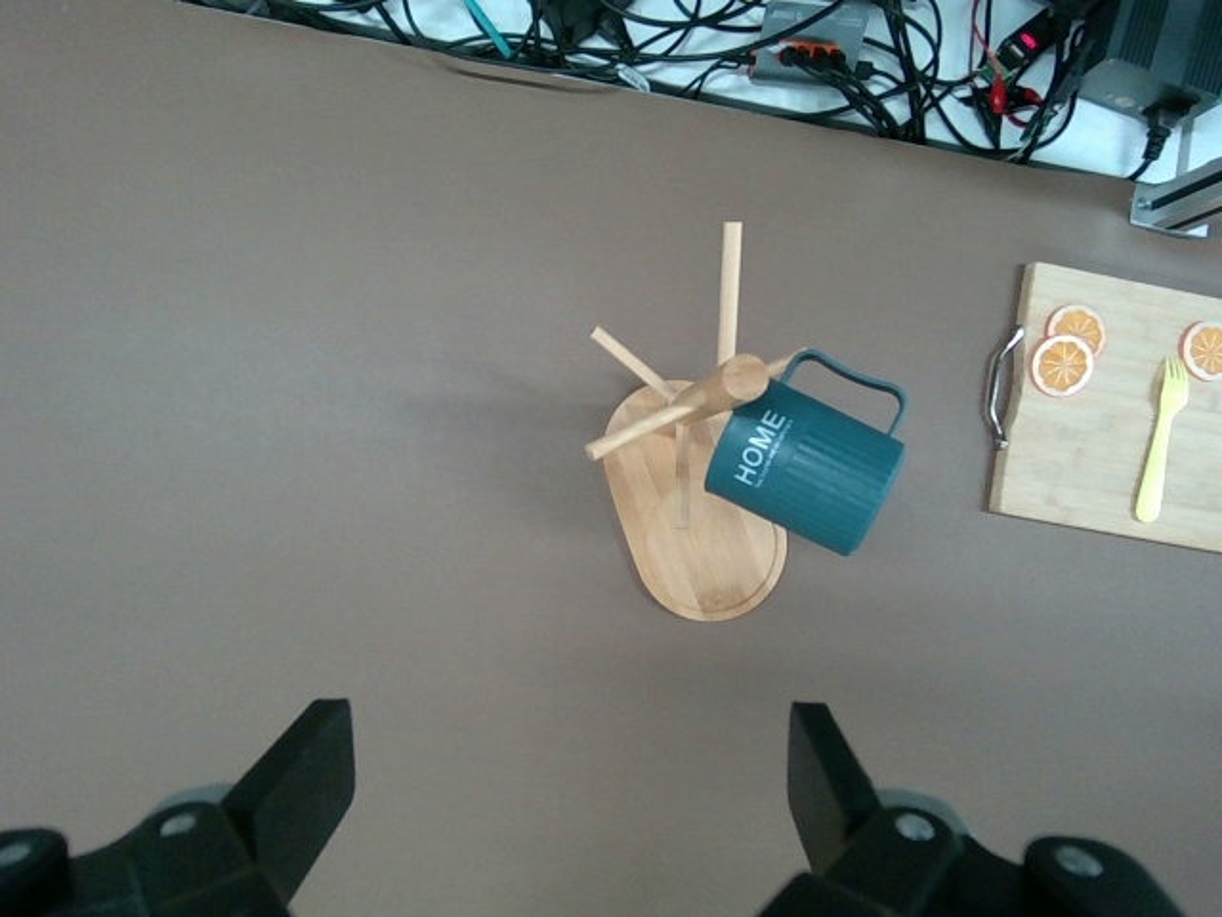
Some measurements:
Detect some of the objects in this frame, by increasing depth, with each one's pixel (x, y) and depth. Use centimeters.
teal mug: [783, 457]; 42.0 cm
wooden mug tree: [699, 554]; 65.9 cm
black power adapter: [1142, 56]; 66.5 cm
metal bracket: [1184, 205]; 67.5 cm
orange slice: [1062, 363]; 68.2 cm
orange slice: [1074, 319]; 68.5 cm
wooden cutting board: [1079, 461]; 68.8 cm
yellow fork: [1175, 388]; 69.2 cm

